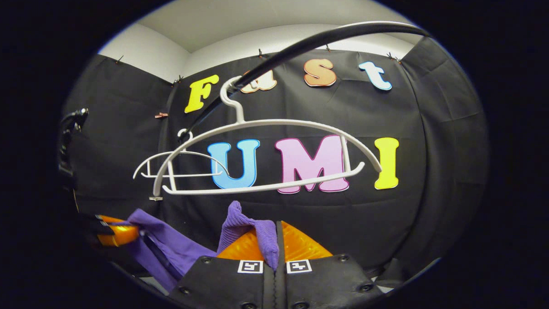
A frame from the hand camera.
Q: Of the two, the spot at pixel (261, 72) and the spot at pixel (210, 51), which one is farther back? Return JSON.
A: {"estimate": "spot at pixel (210, 51)"}
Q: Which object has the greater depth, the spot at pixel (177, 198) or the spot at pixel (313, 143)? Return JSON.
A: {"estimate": "spot at pixel (177, 198)"}
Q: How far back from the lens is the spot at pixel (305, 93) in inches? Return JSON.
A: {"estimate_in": 28.5}
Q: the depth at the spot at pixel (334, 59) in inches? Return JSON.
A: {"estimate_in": 27.8}
